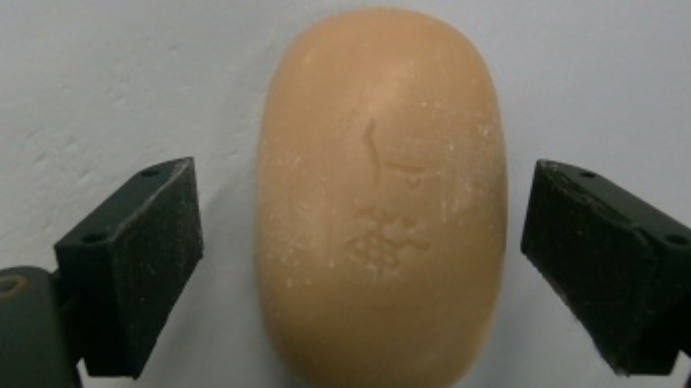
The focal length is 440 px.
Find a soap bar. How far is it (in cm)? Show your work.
Pixel: (380, 189)
Endpoints: (256, 205), (505, 205)
Size in the image = 505 - 256 = 249 px
Real size: about 5.7 cm
Distance = focal length * real size / size in the image = 440 * 5.7 / 249 = 10.1 cm
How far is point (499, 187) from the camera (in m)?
0.10
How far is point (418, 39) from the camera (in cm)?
10.0
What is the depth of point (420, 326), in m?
0.09
